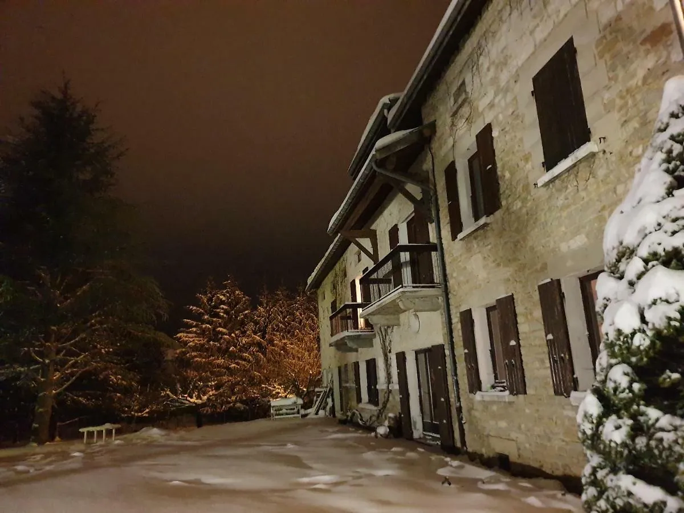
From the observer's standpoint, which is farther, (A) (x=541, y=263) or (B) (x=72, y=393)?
(B) (x=72, y=393)

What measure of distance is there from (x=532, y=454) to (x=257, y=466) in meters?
4.48

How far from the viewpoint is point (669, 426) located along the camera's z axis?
3.45 metres

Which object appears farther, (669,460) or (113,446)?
(113,446)

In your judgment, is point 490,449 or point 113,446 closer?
point 490,449

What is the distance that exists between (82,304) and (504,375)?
13447mm

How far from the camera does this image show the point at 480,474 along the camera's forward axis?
7.24 m

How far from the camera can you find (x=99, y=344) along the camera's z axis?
55.5 ft

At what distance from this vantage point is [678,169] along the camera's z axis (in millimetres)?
3779

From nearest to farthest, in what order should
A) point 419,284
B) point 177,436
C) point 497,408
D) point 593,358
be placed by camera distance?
point 593,358 → point 497,408 → point 419,284 → point 177,436

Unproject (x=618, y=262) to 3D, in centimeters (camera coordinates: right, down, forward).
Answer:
(236, 5, 418)

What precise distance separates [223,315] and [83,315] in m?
16.5

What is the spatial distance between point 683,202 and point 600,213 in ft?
7.21

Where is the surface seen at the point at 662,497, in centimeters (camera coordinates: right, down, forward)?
(223, 167, 340)

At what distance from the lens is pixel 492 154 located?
8.02 meters

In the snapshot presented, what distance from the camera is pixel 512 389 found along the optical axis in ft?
24.3

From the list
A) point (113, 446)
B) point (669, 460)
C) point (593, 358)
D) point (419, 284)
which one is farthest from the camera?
point (113, 446)

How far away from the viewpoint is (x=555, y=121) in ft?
21.5

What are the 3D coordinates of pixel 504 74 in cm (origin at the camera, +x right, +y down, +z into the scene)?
(252, -283, 760)

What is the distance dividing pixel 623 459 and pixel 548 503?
222cm

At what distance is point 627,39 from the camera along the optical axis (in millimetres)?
5297

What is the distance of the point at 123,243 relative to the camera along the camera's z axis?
17250 mm

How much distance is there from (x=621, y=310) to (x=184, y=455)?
9.51 metres
